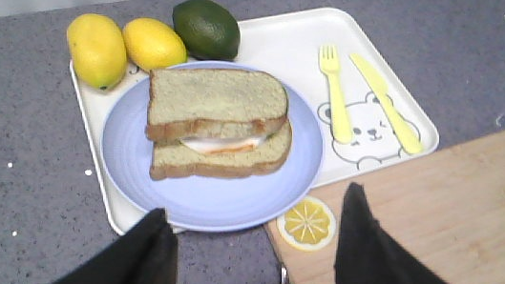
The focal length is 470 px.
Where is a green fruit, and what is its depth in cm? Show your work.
Location: (207, 29)
Opposite edges: (174, 29), (239, 29)
Span in the image = 239 - 174 = 65 px
Actual span ≈ 7.6 cm
Distance from the camera = focal length × actual span / span in the image = 470 × 7.6 / 65 = 55.0 cm
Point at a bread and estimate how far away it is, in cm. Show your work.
Location: (205, 103)
Opposite edges: (149, 104), (287, 104)
Span in the image = 287 - 149 = 138 px
Actual span ≈ 13.7 cm
Distance from the camera = focal length × actual span / span in the image = 470 × 13.7 / 138 = 46.7 cm
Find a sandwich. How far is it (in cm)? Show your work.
Location: (219, 124)
Opposite edges: (147, 124), (288, 121)
Span in the image = √((288 - 147)² + (124 - 121)²) = 141 px
Actual span ≈ 13.8 cm
Distance from the camera = focal length × actual span / span in the image = 470 × 13.8 / 141 = 46.0 cm
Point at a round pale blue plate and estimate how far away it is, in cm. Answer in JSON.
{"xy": [197, 202], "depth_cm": 45.8}
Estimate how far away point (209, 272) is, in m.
0.428
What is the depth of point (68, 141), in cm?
49.1
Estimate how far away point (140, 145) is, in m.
0.485
